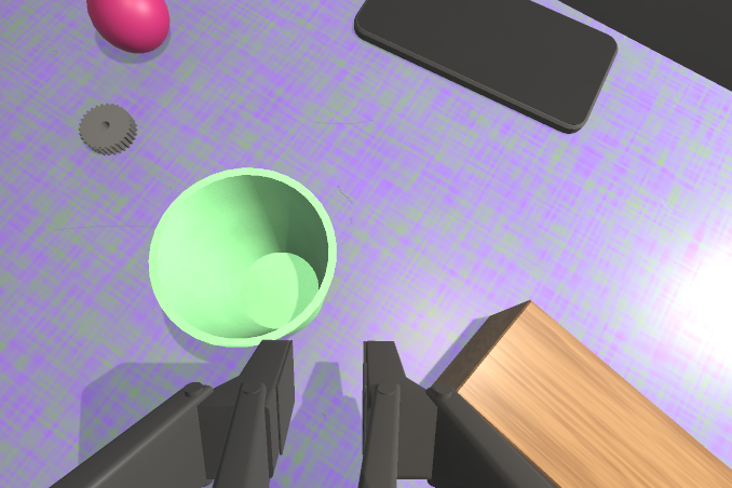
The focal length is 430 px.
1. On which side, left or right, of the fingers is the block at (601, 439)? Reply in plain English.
The block at (601, 439) lies to the gripper's right.
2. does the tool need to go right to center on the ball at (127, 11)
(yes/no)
No
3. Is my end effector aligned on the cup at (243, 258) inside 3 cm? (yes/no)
No
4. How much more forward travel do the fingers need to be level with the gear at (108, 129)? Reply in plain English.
Along where the gripper points, the separation between its tips and the gear at (108, 129) is 13.6 cm.
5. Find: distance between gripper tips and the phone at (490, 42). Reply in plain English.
From the fingertips, the distance to the phone at (490, 42) comes to 23.4 cm.
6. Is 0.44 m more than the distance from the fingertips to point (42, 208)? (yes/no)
Yes
